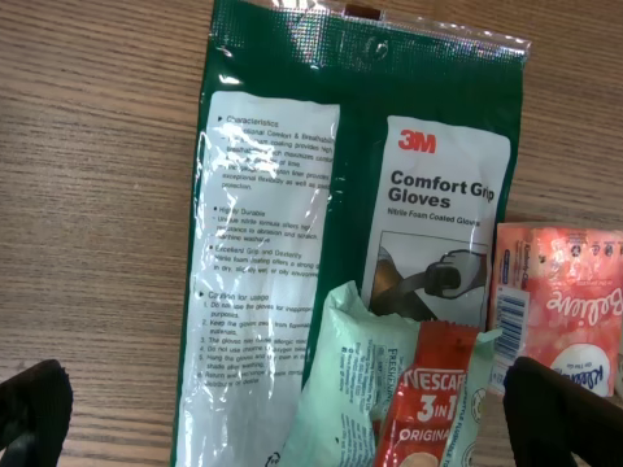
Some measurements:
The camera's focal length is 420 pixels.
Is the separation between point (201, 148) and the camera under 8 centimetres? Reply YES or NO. NO
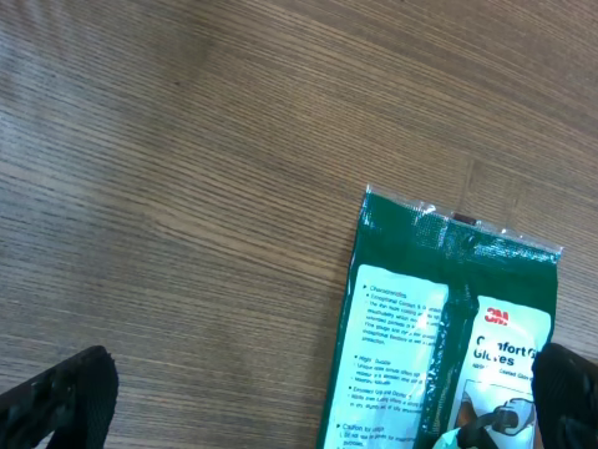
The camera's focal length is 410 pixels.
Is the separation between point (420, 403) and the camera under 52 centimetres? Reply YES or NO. YES
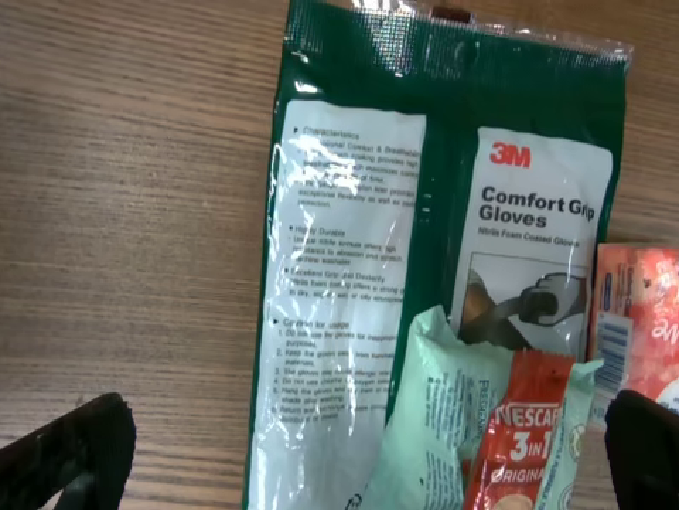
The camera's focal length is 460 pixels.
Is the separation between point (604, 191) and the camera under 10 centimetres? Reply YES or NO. NO
